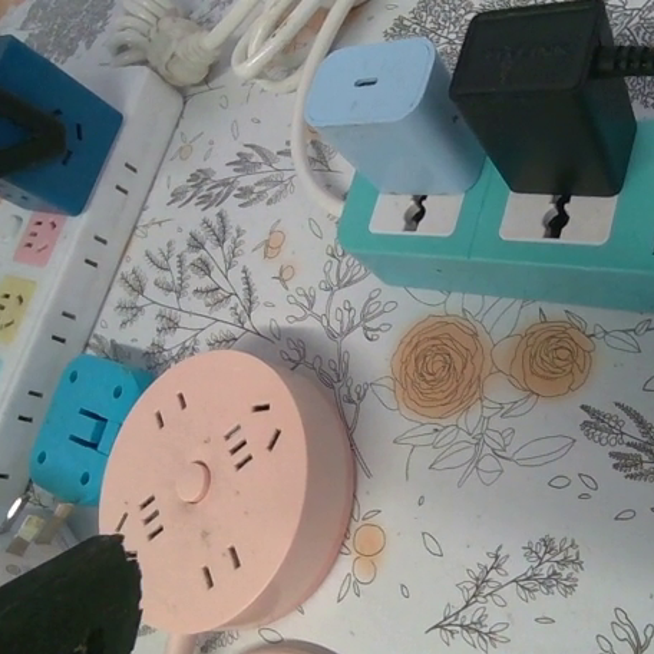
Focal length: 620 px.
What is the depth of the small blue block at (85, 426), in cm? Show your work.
True size ~ 6.5 cm
Endpoints: (54, 496), (114, 362)
Size in pixels = sqrt((114 - 54)**2 + (496 - 362)**2) = 147 px
Distance from the camera = focal length * true size / size in pixels = 620 * 6.5 / 147 = 27.4 cm
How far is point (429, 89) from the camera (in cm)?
16.6
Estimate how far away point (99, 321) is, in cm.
32.3
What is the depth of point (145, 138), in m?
0.328
